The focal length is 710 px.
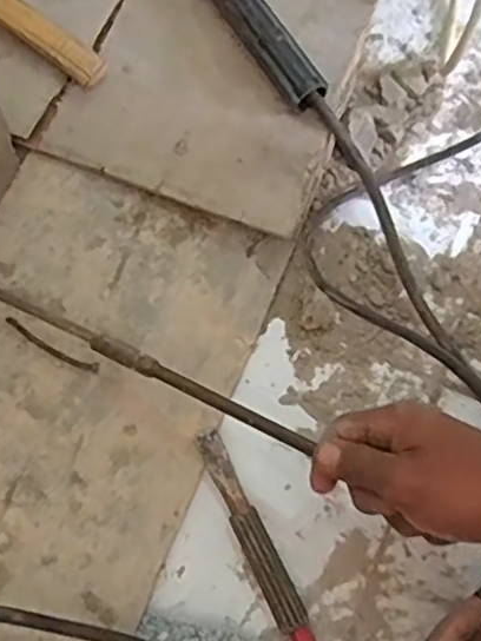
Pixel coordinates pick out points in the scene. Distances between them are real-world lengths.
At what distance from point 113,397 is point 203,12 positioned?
0.329 m

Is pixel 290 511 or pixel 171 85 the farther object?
pixel 171 85

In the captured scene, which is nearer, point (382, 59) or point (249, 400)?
point (249, 400)

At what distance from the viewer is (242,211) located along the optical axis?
0.540 metres

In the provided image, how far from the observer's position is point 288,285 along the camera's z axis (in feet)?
1.828

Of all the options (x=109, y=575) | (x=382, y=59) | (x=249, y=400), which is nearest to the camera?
(x=109, y=575)

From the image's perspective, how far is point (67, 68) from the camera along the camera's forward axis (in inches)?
22.12

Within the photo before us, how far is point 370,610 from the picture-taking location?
0.502 m

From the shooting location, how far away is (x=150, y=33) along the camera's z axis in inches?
23.34

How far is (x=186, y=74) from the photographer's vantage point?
583mm

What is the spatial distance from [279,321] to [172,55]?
237mm

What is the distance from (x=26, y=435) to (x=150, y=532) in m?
0.113

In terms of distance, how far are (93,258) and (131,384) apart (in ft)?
0.344

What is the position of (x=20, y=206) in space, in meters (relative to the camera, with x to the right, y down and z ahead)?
(-0.177, -0.091, 0.563)

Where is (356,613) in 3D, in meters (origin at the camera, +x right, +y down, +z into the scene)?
(0.080, 0.205, 0.501)

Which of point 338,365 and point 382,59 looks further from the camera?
point 382,59

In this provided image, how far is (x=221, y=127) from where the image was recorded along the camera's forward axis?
0.565 meters

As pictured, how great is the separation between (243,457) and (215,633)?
121 mm

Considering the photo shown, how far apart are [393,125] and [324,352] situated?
202 mm

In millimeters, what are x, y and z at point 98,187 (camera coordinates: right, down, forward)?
(-115, -107, 569)

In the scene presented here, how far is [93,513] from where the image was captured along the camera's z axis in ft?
1.625

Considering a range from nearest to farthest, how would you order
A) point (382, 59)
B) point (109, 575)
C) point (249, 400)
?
point (109, 575) < point (249, 400) < point (382, 59)

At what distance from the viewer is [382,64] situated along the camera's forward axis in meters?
0.630
